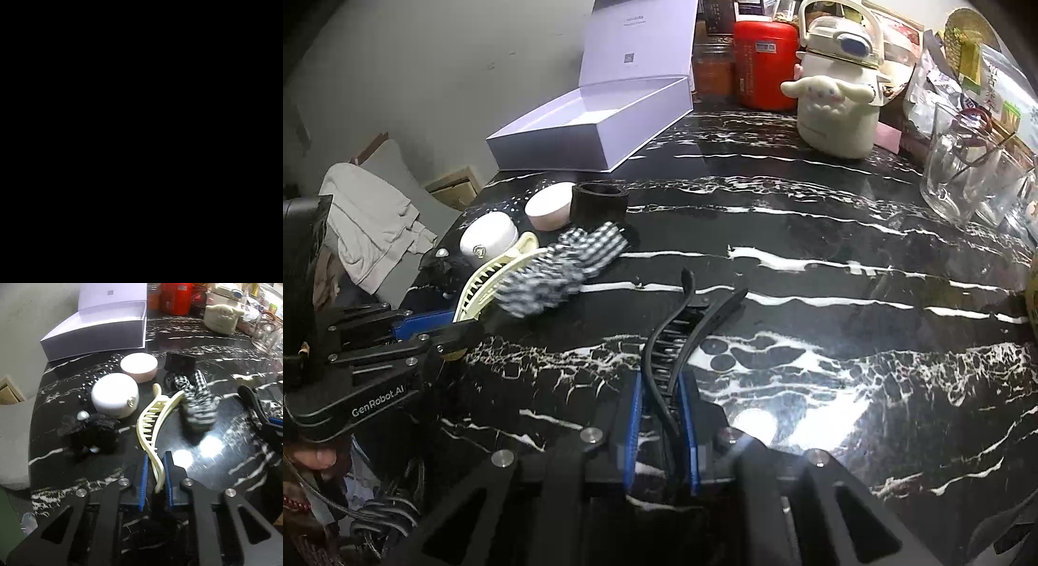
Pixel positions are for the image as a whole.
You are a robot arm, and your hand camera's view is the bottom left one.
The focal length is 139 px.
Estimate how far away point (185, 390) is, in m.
0.153
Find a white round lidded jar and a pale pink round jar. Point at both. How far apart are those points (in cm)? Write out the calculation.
White round lidded jar: at (115, 397), depth ≈ 12.5 cm
Pale pink round jar: at (138, 364), depth ≈ 17.5 cm
Gap across the image ≈ 5.5 cm
Depth gap = 17.5 - 12.5 = 5.0 cm
Distance = √(gap across the image² + depth gap²) = √(5.5² + 5.0²) = 7.4 cm
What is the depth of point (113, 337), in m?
0.213
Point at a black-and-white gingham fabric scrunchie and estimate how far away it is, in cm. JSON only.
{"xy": [197, 406], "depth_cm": 13.4}
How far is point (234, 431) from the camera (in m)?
0.148
